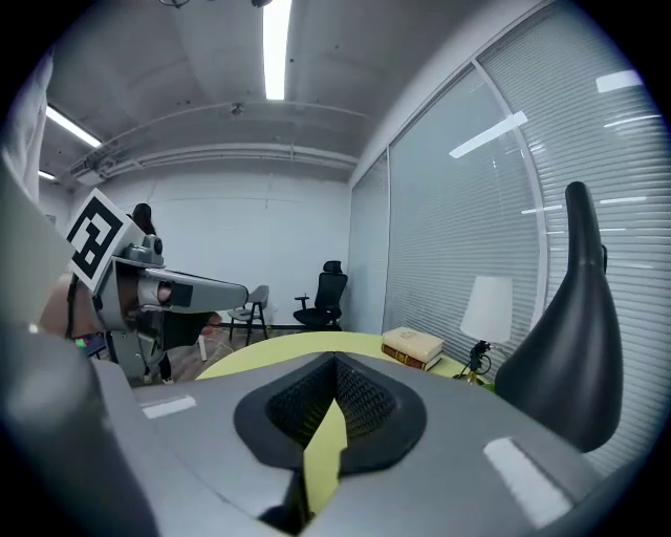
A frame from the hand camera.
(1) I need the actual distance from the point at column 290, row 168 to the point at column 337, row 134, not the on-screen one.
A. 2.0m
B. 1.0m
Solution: B.
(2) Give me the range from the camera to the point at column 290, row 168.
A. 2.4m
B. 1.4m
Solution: A.
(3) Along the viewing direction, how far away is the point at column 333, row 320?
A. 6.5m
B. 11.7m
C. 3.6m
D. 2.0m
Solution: D.
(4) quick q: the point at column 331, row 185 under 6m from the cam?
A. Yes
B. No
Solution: A.
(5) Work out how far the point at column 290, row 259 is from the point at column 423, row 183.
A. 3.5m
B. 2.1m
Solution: B.
